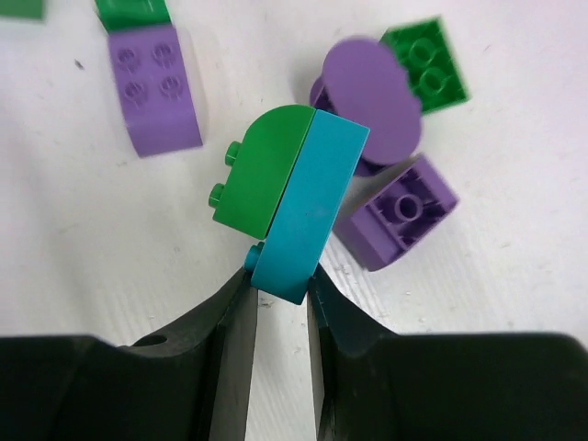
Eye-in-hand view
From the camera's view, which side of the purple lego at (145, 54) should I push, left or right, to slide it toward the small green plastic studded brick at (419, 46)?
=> left
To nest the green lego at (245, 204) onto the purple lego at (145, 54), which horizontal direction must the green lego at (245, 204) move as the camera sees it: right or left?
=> left
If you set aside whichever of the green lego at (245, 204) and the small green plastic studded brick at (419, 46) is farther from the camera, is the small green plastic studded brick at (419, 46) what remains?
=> no
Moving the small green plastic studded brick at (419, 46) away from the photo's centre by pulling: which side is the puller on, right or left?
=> right
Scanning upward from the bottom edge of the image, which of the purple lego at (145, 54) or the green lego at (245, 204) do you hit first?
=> the green lego
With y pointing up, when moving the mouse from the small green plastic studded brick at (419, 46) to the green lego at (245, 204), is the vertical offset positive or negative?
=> negative
